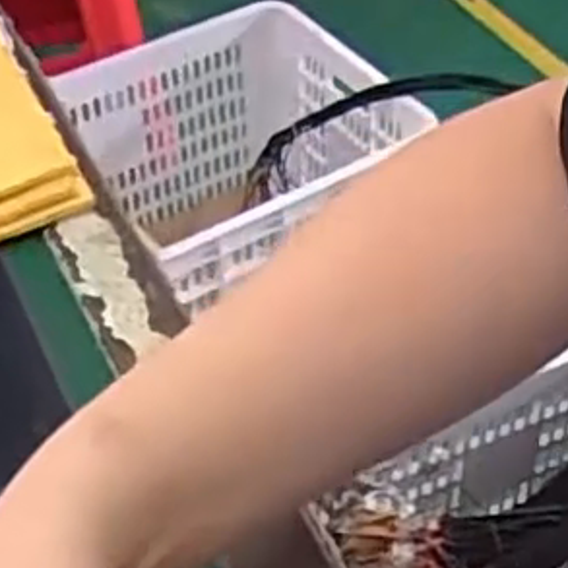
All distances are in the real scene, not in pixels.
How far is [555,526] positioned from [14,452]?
61.2cm

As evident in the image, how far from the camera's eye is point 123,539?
0.300m

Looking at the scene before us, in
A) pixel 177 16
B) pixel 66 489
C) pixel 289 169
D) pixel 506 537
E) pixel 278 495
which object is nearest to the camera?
pixel 66 489

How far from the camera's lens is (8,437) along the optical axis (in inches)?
18.75

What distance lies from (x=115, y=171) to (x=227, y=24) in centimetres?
28.2

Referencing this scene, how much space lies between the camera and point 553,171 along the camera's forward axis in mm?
384

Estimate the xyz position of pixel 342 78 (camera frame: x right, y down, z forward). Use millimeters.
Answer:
(78, -277, 1562)

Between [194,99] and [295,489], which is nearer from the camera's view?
[295,489]

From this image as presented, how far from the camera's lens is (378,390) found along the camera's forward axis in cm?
36.5

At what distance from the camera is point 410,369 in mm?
370

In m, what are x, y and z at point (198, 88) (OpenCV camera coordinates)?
(-0.124, -0.285, 1.690)

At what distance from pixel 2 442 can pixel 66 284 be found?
88 mm

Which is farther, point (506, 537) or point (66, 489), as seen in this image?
point (506, 537)

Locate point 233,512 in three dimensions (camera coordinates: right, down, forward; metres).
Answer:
(-0.015, 0.066, 0.335)

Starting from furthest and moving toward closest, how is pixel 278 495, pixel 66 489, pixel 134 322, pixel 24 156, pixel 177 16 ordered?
pixel 177 16
pixel 24 156
pixel 134 322
pixel 278 495
pixel 66 489

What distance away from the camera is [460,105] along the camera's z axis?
148.3 cm

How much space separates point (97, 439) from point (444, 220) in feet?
0.437

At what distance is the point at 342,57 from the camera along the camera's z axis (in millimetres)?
1559

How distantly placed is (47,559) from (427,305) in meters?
0.146

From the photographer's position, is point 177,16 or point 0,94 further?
point 177,16

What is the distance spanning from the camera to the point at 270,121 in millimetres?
1770

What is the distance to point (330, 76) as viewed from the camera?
5.225ft

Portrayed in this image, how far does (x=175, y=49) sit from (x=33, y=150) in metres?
1.060
